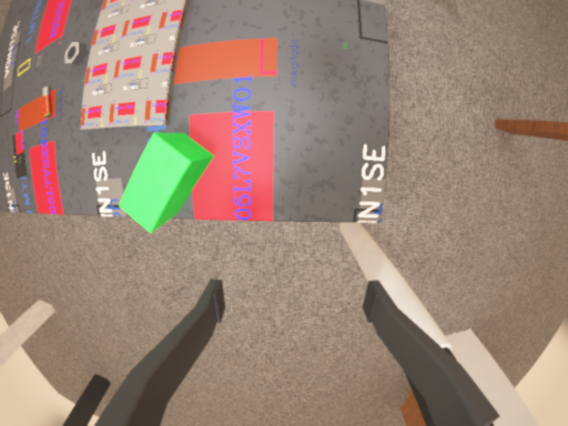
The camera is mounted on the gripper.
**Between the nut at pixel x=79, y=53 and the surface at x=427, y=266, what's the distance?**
1481 mm

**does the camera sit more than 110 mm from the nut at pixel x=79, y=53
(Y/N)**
Y

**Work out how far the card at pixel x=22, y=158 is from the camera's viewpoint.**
236 mm

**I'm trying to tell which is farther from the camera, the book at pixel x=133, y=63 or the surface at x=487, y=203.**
the surface at x=487, y=203

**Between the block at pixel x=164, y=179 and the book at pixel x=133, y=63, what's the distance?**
160 mm

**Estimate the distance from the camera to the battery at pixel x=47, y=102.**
203 mm

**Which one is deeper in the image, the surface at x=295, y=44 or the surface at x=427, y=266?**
the surface at x=427, y=266

